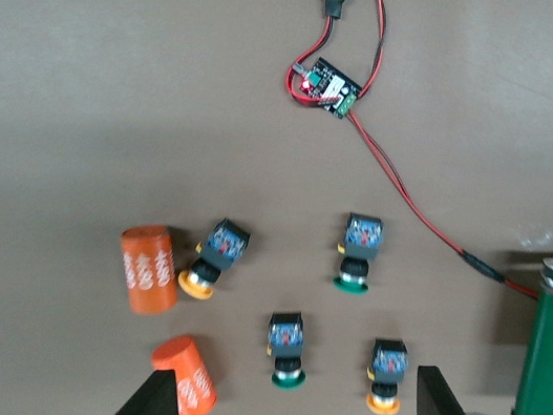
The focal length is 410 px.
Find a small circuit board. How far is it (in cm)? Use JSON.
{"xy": [325, 82], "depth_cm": 37.3}
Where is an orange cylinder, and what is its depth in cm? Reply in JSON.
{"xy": [146, 244], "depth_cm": 38.8}
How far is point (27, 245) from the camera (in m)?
0.42
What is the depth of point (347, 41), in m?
0.37
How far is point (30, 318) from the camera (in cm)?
44.7
